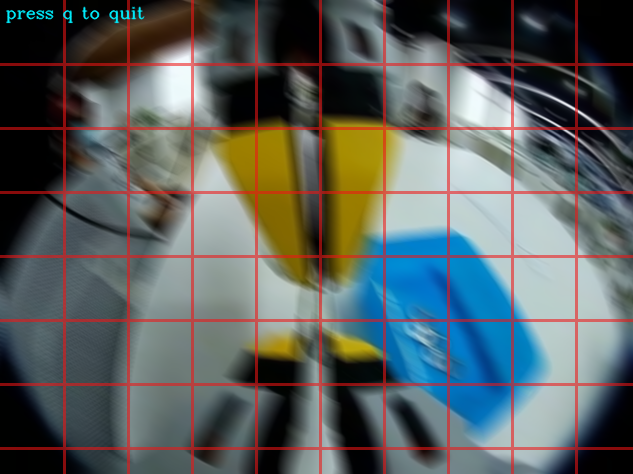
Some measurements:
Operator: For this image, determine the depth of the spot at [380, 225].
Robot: roughly 27 centimetres
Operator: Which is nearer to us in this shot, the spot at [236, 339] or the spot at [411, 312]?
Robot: the spot at [236, 339]
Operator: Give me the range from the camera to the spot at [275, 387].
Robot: roughly 6 centimetres
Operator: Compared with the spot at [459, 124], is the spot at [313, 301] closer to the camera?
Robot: yep
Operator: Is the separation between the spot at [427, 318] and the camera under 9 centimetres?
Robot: nope
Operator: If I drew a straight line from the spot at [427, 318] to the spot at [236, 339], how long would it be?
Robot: roughly 17 centimetres
